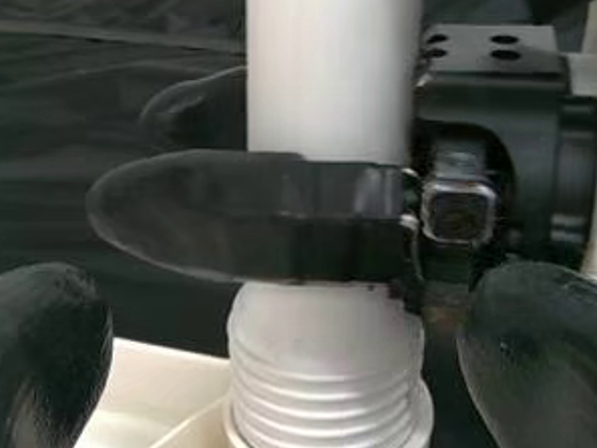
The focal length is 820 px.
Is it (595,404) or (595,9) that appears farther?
(595,9)

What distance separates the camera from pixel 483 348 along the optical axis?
0.323 ft

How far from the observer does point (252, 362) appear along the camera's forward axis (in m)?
0.213

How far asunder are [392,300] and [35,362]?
0.430ft

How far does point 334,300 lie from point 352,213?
0.040m

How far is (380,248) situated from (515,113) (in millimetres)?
36

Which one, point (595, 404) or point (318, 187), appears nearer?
point (595, 404)

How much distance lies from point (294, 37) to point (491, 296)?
0.086 meters

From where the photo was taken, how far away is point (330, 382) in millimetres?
207

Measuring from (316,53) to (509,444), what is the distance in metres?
0.094

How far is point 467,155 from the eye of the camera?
16.1cm

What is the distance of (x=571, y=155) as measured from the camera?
0.158m

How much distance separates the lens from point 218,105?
0.684 feet

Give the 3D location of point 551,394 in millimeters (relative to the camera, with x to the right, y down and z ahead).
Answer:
(24, 17, 82)

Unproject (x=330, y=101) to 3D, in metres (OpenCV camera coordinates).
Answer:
(0.006, -0.025, 0.167)

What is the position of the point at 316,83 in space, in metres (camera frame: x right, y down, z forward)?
(0.003, -0.028, 0.166)

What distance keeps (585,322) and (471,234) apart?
0.079m

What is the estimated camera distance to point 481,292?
0.100 meters

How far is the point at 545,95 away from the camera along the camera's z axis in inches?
6.29

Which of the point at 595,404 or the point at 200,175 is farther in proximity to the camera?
the point at 200,175

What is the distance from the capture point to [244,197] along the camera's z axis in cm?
16.2
